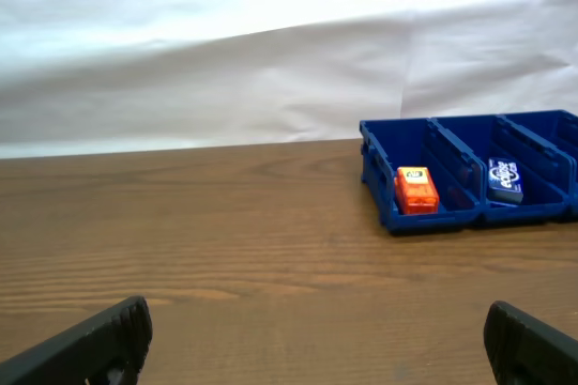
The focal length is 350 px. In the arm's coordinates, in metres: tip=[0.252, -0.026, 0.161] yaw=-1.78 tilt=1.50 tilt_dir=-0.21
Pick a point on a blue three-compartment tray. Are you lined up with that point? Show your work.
Blue three-compartment tray: at (425, 222)
Spot straight below the gripper: below the image
Error right in the image: about 0.106 m
Error up in the image: about 0.247 m
Image right, in the arm's axes = (cos(yaw), sin(yaw)) = (cos(-1.78), sin(-1.78)) = (-0.208, -0.978)
Image up, in the arm's axes = (-sin(yaw), cos(yaw)) = (0.978, -0.208)
Move = error right * image right + error up * image up = 0.106 * (-0.208, -0.978) + 0.247 * (0.978, -0.208) = (0.220, -0.155) m
Target = tip + move = (0.252, -0.026) + (0.220, -0.155) = (0.472, -0.181) m
Distance to move = sqrt(0.220^2 + (-0.155)^2) = 0.269 m
Lined up (within 0.02 m)? 0.269 >= 0.02, so no
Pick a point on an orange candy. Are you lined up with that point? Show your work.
Orange candy: at (414, 189)
Spot straight below the gripper: below the image
Error right in the image: about 0.097 m
Error up in the image: about 0.275 m
Image right, in the arm's axes = (cos(yaw), sin(yaw)) = (cos(-1.78), sin(-1.78)) = (-0.208, -0.978)
Image up, in the arm's axes = (-sin(yaw), cos(yaw)) = (0.978, -0.208)
Move = error right * image right + error up * image up = 0.097 * (-0.208, -0.978) + 0.275 * (0.978, -0.208) = (0.249, -0.152) m
Target = tip + move = (0.252, -0.026) + (0.249, -0.152) = (0.501, -0.178) m
Distance to move = sqrt(0.249^2 + (-0.152)^2) = 0.292 m
Lined up (within 0.02 m)? 0.292 >= 0.02, so no
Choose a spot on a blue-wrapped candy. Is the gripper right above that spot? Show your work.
Blue-wrapped candy: at (506, 179)
Spot straight below the gripper: below the image
Error right in the image: about 0.204 m
Error up in the image: about 0.296 m
Image right, in the arm's axes = (cos(yaw), sin(yaw)) = (cos(-1.78), sin(-1.78)) = (-0.208, -0.978)
Image up, in the arm's axes = (-sin(yaw), cos(yaw)) = (0.978, -0.208)
Move = error right * image right + error up * image up = 0.204 * (-0.208, -0.978) + 0.296 * (0.978, -0.208) = (0.247, -0.261) m
Target = tip + move = (0.252, -0.026) + (0.247, -0.261) = (0.499, -0.287) m
Distance to move = sqrt(0.247^2 + (-0.261)^2) = 0.359 m
Lined up (within 0.02 m)? 0.359 >= 0.02, so no
